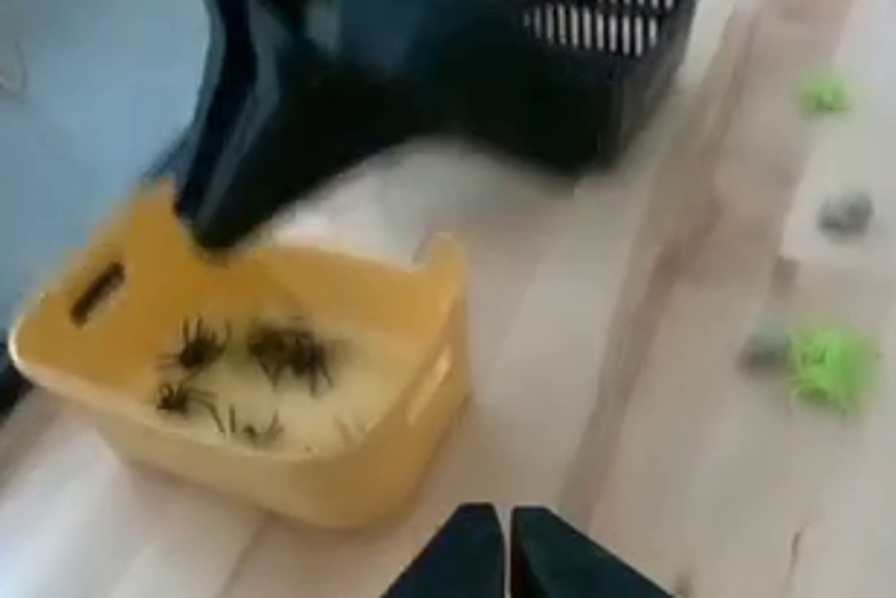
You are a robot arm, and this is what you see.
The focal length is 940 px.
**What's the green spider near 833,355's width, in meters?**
0.028 m

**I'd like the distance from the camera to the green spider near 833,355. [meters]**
0.324 m

